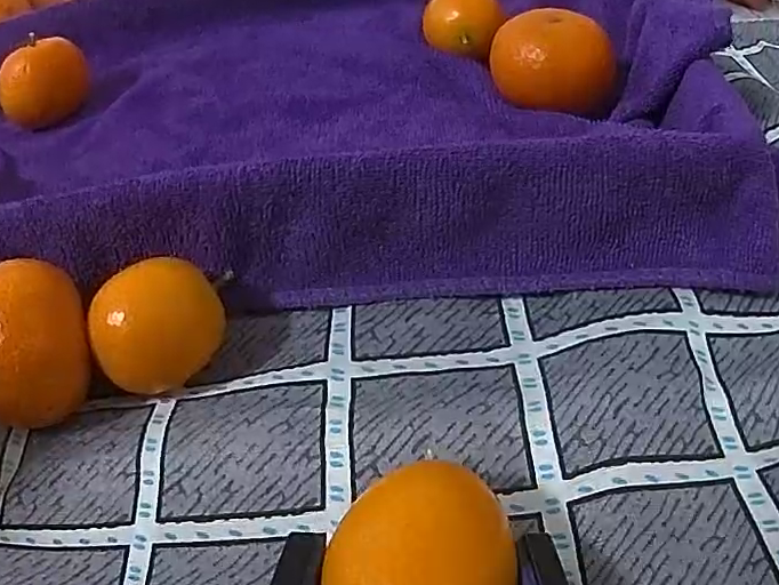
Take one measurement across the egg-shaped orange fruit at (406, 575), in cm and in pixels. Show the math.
True size ≈ 3.0 cm
Opposite edges: (321, 575), (519, 575)
Size in the image = 519 − 321 = 198 px
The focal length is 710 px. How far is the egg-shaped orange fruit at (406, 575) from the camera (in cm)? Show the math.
Distance = focal length × true size / size in the image = 710 × 3.0 / 198 = 10.8 cm
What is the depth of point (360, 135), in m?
0.22
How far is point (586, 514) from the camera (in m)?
0.13
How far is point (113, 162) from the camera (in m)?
0.23
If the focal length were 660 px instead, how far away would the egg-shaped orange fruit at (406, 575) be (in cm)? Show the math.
Distance = focal length × true size / size in the image = 660 × 3.0 / 198 = 10.0 cm
